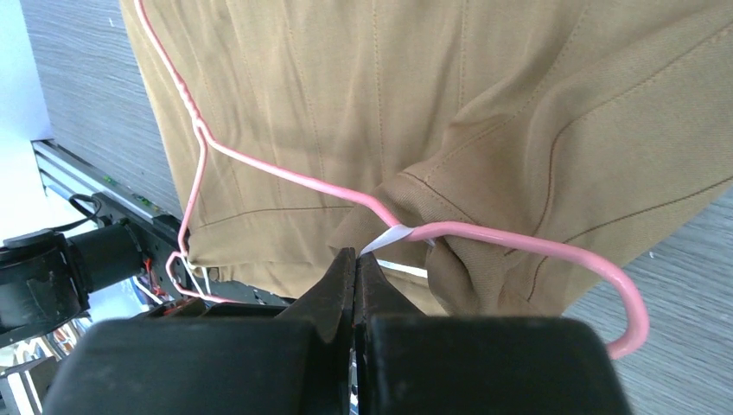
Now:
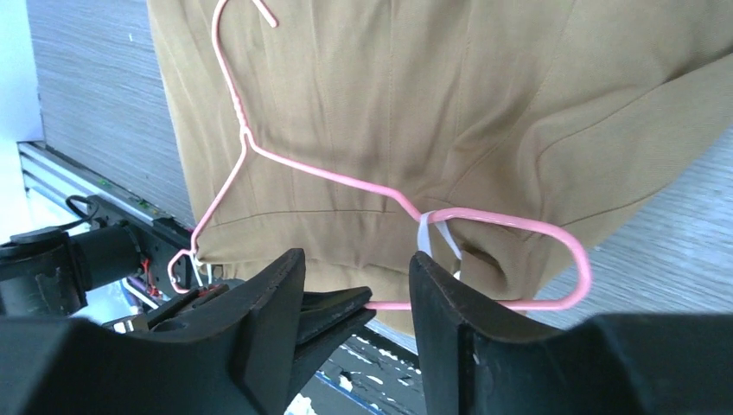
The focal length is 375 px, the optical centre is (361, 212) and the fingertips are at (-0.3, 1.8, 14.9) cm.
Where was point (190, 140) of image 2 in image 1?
[172, 132]
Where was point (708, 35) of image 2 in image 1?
out of view
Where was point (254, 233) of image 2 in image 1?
[244, 234]
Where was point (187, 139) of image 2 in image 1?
[169, 131]
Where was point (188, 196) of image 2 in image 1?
[177, 193]
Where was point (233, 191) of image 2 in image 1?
[217, 187]
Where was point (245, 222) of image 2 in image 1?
[233, 221]
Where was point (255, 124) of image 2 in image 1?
[233, 110]
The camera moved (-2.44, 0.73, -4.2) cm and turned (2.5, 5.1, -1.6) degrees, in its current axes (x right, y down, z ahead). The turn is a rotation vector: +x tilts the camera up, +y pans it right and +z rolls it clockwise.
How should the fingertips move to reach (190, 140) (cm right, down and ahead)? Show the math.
Same point in image 1: (172, 132)
Lens distortion: small
With the camera's turn undone = (172, 132) rotated by (-2.5, -5.1, 1.6) degrees = (132, 139)
Shift in x = 132 − 190 = -58 px
Pixels from centre = 132 − 361 = -229 px
Depth = (focal length × move right − pixels from centre × move ahead) ÷ shift = (375 × (-2.44) − (-229) × (-4.2)) ÷ (-58) = (-915 − 961.8) ÷ (-58) = -1876.8 ÷ (-58) = 32.4 cm
Right of the camera = (x − centre x) × depth ÷ focal length = (190 − 361) × 32.4 ÷ 375 = -14.8 cm
Down from the camera = (y − centre y) × depth ÷ focal length = (140 − 212) × 32.4 ÷ 375 = -6.2 cm
Offset = (right, down, depth) − fingertips = (-14.8, -6.2, 32.4) − (-0.3, 1.8, 14.9) = (-14.5, -8.0, 17.5) cm
Is that point where the fingertips would close? no
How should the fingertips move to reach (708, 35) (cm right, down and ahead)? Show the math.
Same point in image 1: out of view, so can't triangulate
Estimated depth ≈ 13.7 cm
Right of the camera = (x − centre x) × depth ÷ focal length = (708 − 361) × 13.7 ÷ 375 = 12.7 cm
Down from the camera = (y − centre y) × depth ÷ focal length = (35 − 212) × 13.7 ÷ 375 = -6.5 cm
Offset = (right, down, depth) − fingertips = (12.7, -6.5, 13.7) − (-0.3, 1.8, 14.9) = (13.0, -8.3, -1.2) cm
Is that point where the fingertips would close? no
